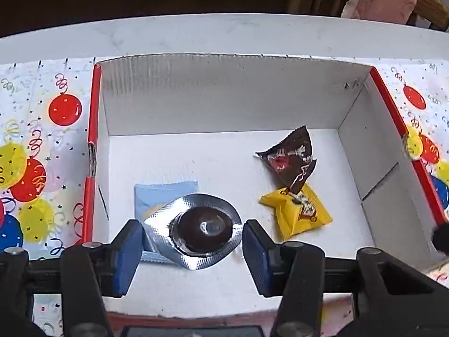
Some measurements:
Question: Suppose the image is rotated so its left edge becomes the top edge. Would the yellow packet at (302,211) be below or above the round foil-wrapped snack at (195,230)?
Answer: below

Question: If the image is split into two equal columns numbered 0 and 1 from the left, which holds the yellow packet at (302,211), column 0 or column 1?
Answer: column 1

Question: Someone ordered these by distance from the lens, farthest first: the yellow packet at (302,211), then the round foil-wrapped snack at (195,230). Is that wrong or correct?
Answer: correct

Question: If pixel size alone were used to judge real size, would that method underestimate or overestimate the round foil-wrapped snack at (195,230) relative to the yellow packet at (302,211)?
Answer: overestimate

